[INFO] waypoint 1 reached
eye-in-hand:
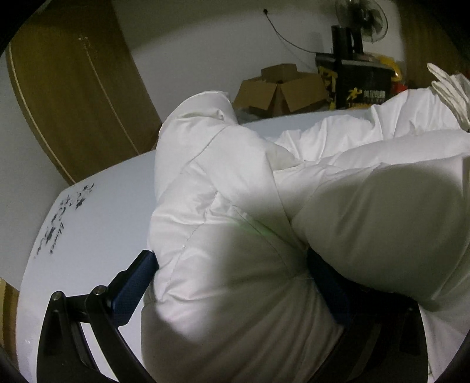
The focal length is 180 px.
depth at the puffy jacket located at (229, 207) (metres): 0.120
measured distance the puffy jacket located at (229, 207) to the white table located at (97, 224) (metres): 0.263
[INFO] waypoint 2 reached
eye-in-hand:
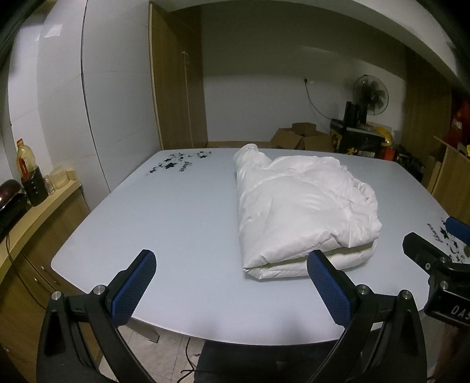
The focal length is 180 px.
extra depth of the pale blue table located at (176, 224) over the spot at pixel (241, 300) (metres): 0.160
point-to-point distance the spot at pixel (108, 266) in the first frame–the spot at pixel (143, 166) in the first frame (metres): 0.202
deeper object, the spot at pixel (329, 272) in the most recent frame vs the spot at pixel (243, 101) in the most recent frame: spot at pixel (243, 101) in the most recent frame
